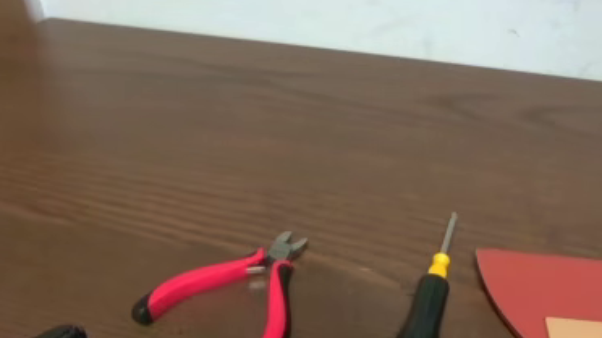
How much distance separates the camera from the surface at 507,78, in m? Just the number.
0.547
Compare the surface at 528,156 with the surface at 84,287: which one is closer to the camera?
surface at 84,287
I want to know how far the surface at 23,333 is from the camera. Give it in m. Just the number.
0.298
